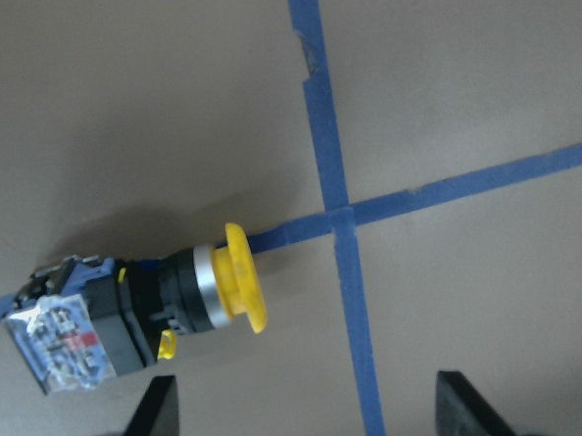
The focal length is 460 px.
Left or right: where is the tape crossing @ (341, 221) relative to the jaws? right
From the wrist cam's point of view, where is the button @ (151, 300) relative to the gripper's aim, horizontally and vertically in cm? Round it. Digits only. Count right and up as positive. [-5, +3]
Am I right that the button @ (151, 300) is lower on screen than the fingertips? no
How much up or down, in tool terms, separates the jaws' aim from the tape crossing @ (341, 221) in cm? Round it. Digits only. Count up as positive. +6
